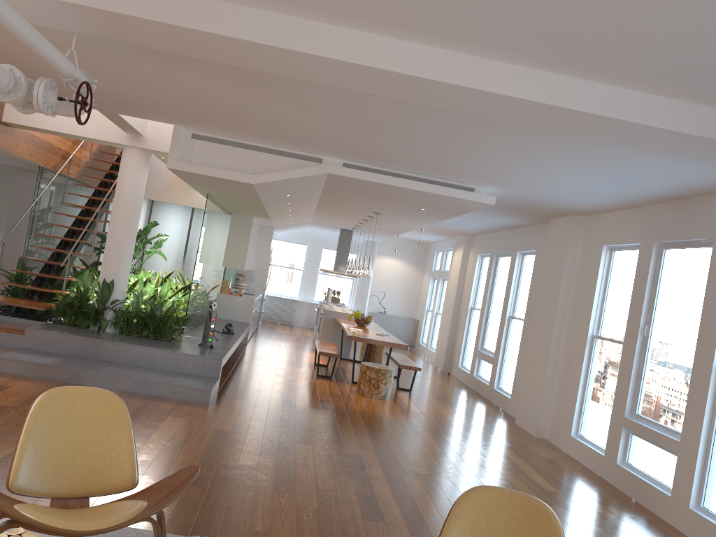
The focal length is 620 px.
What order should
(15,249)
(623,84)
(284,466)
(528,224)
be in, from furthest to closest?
(15,249) > (528,224) > (284,466) > (623,84)

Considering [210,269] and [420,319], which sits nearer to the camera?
[210,269]

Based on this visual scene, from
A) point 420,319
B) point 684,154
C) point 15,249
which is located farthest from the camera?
point 420,319

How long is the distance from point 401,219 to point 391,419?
3632 mm

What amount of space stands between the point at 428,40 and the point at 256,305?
9.11 meters

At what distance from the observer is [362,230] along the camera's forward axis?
13.2 meters

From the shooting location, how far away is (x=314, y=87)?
4.12 meters

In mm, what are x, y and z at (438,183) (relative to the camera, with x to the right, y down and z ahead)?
(866, -919, 6706)

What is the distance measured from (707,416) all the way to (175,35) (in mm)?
4633

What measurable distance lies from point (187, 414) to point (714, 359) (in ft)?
14.7

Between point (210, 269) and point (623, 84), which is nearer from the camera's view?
point (623, 84)

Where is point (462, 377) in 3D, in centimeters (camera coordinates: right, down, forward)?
(188, 196, 1117)

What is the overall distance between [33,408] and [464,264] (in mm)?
9982

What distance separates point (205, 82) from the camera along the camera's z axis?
449 centimetres

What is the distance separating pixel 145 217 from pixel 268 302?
515cm

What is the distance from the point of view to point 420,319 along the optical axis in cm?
1549

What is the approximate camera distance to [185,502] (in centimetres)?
372

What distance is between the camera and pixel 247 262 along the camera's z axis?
11.6 m

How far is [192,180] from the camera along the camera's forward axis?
6955mm

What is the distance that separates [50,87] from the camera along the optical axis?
3.69 m

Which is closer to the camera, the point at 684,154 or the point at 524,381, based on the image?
the point at 684,154

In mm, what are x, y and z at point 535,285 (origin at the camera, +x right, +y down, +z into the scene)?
(2451, 237, 8575)

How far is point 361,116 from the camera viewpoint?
15.3 ft
